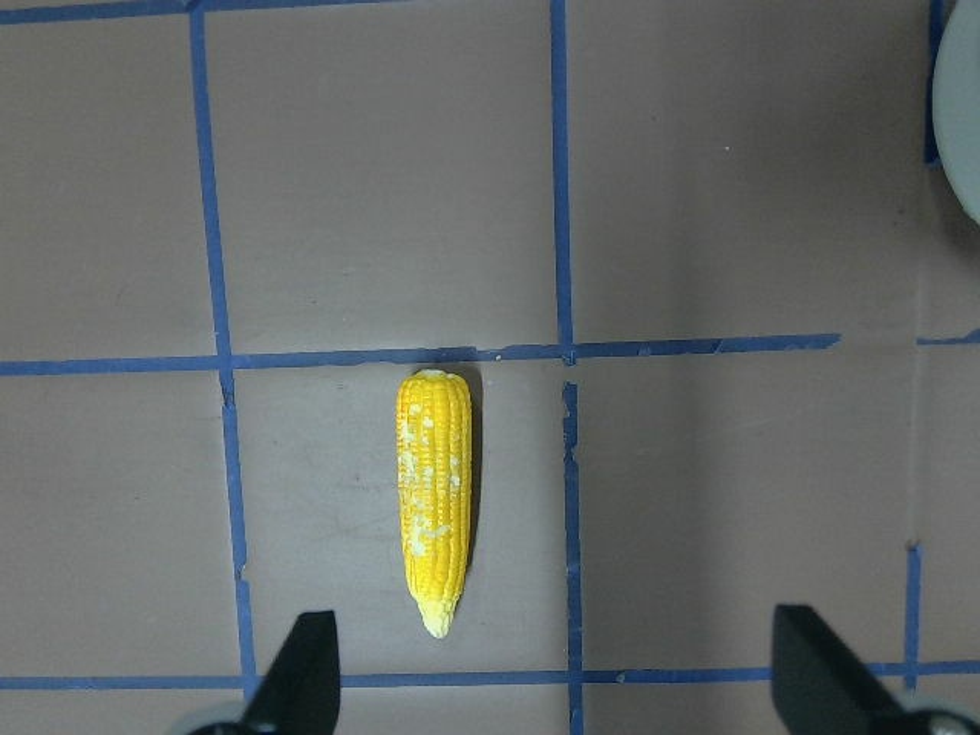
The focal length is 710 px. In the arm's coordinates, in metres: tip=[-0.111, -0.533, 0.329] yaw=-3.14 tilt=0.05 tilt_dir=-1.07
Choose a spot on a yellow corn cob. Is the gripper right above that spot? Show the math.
Yellow corn cob: at (434, 421)
Where the gripper would land: (526, 417)
Error right in the picture ≈ -0.059 m
Error up in the picture ≈ 0.005 m
Picture right, in the arm's axes = (cos(yaw), sin(yaw)) = (cos(-3.14), sin(-3.14)) = (-1.000, -0.002)
Picture up, in the arm's axes = (-sin(yaw), cos(yaw)) = (0.002, -1.000)
Move = error right × picture right + error up × picture up = -0.059 × (-1.000, -0.002) + 0.005 × (0.002, -1.000) = (0.059, -0.005) m
Goal = tip + move = (-0.111, -0.533) + (0.059, -0.005) = (-0.052, -0.538) m
Distance to move = √(0.059² + (-0.005)²) = 0.059 m
Lined up (within 0.02 m)? 0.059 ≥ 0.02, so no
